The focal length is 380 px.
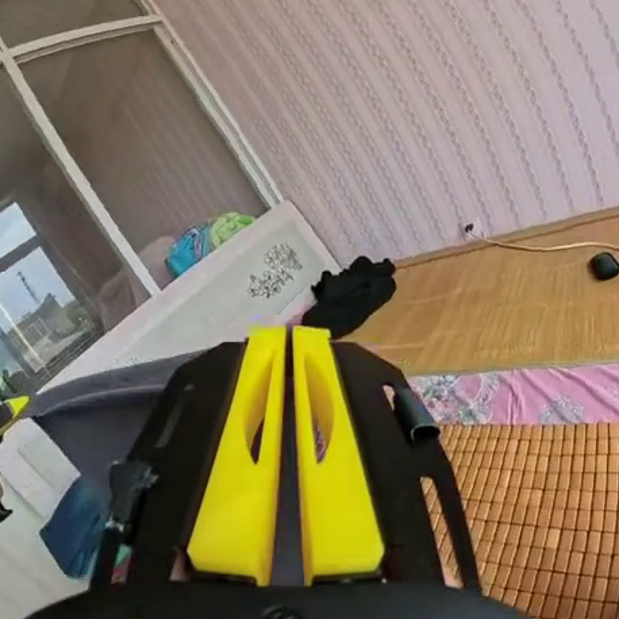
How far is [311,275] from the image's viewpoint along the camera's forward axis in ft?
6.99

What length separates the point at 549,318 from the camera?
1016 millimetres

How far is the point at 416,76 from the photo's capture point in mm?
1485

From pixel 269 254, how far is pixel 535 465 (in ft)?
5.29

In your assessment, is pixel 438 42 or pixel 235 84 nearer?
pixel 438 42

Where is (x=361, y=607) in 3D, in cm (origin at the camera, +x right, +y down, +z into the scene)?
(0.8, 4.3, 4.4)

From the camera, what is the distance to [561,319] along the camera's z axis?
0.98 metres

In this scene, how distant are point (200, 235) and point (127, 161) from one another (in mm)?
564

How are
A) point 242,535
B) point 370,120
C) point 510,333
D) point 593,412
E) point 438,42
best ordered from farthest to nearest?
point 370,120 → point 438,42 → point 510,333 → point 593,412 → point 242,535

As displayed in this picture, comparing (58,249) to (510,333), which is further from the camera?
(58,249)

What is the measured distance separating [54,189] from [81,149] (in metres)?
0.28

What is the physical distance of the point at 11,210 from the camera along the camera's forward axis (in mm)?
1301

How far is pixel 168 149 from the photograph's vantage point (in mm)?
1915

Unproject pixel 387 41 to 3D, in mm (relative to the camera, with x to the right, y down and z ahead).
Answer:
(361, -1195, 1447)

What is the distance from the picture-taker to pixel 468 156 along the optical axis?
1579 mm

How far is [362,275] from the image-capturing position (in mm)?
1906

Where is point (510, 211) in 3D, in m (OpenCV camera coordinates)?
(0.934, -0.458, 1.605)

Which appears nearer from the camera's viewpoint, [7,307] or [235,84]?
[7,307]

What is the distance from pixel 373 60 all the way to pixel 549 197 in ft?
3.27

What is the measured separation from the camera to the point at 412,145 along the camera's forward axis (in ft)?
5.54

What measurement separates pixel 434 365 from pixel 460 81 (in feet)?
3.96

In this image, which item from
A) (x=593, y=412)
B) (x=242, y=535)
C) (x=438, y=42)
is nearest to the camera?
(x=242, y=535)

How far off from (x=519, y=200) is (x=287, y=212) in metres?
1.24
